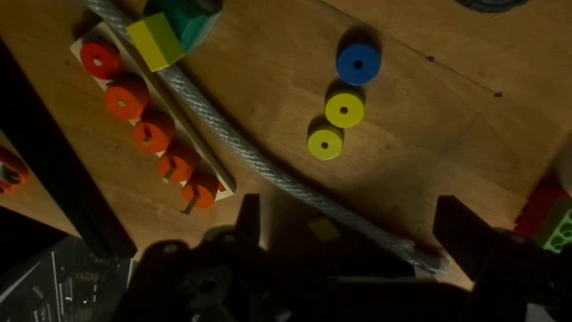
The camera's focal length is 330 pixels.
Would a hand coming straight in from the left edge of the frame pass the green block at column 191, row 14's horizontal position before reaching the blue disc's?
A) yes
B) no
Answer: A
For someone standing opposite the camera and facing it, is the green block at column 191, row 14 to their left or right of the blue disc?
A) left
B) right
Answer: B
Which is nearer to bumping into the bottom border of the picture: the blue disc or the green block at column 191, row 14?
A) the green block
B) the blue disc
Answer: B
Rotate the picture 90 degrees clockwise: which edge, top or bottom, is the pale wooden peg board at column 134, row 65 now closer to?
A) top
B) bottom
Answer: A
